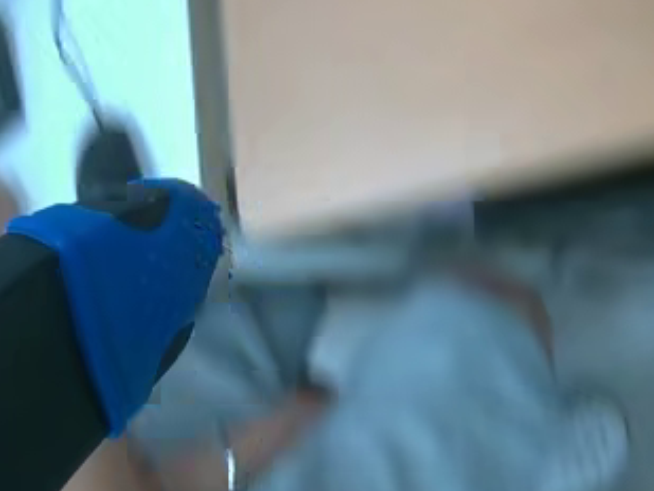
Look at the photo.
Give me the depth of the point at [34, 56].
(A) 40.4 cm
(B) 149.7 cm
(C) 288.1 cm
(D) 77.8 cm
(D) 77.8 cm

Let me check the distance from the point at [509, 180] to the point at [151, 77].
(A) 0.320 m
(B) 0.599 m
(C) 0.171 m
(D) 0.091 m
(A) 0.320 m

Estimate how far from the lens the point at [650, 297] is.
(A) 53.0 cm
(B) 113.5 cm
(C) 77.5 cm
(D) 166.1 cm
(B) 113.5 cm

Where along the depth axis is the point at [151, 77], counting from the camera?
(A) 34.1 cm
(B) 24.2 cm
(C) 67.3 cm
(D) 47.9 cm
(C) 67.3 cm

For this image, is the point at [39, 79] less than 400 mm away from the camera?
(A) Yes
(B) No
(B) No

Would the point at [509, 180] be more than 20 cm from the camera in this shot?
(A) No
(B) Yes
(B) Yes

